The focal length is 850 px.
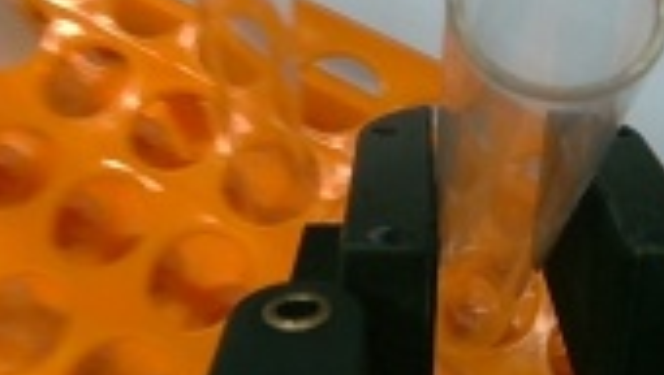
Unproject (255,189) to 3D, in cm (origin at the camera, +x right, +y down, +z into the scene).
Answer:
(-1.4, 0.0, 16.0)

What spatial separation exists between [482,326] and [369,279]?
0.195 feet

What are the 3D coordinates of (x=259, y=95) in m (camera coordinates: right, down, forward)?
(-0.012, -0.016, 0.144)

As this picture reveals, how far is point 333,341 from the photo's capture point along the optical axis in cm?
6.7

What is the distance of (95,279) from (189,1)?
0.063 meters

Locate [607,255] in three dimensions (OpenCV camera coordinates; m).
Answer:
(0.026, 0.006, 0.078)

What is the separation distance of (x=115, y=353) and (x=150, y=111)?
0.048 m

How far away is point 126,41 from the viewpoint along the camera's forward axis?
0.177m

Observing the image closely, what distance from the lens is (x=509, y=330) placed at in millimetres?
140

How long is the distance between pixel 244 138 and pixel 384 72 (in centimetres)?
3.4

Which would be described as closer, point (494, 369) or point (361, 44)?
point (494, 369)

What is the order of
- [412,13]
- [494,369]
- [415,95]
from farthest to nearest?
[412,13]
[415,95]
[494,369]

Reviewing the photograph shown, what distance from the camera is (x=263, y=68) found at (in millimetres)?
137

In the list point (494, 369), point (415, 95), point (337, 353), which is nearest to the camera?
point (337, 353)

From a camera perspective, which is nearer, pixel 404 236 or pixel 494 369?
pixel 404 236

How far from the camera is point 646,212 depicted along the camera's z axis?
7.7 centimetres

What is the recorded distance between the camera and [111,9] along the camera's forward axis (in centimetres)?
18.1

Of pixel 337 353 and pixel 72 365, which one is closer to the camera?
pixel 337 353

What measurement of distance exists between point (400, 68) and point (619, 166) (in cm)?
8.8

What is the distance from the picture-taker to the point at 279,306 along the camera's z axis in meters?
0.073

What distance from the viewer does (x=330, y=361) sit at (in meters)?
0.065

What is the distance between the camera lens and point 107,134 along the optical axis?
0.549ft
